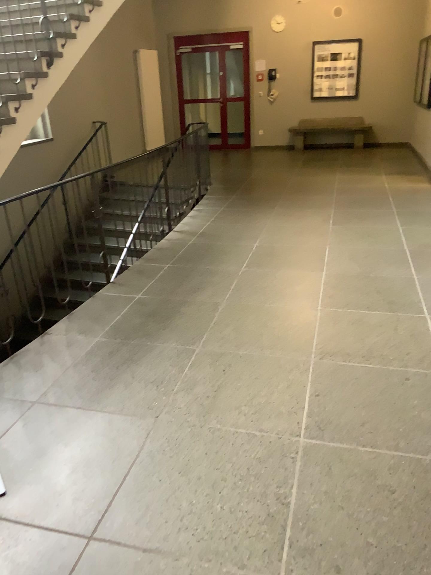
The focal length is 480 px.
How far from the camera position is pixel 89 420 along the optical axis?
234 centimetres

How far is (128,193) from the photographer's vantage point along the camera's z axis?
4.19 m

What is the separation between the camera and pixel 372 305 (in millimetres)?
3357

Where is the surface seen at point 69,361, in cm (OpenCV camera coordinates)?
(-86, 48, 284)

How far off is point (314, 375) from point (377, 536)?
100 centimetres

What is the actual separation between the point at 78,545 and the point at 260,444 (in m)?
0.84

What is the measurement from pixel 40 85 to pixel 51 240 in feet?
5.30

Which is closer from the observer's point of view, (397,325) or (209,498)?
(209,498)

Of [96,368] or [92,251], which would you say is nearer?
[96,368]

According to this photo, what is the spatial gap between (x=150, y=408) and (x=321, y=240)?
2906 millimetres

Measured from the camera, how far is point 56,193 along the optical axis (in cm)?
334

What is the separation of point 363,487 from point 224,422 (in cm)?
69

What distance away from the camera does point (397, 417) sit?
2238 mm

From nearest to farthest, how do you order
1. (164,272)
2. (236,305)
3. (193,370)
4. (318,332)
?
(193,370), (318,332), (236,305), (164,272)

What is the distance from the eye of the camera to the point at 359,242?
4.64 meters

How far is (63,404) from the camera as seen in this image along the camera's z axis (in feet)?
8.07

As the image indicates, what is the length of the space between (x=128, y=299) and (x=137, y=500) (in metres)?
1.95

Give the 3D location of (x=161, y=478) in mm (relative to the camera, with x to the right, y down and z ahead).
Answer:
(-219, 815, 1967)

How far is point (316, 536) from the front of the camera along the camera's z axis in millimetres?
1686

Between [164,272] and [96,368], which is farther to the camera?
[164,272]

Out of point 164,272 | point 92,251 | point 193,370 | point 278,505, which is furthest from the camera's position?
point 164,272

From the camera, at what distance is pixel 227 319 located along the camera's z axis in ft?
10.7

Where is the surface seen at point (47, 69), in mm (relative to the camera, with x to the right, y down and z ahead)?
(-1468, -1855, 4172)
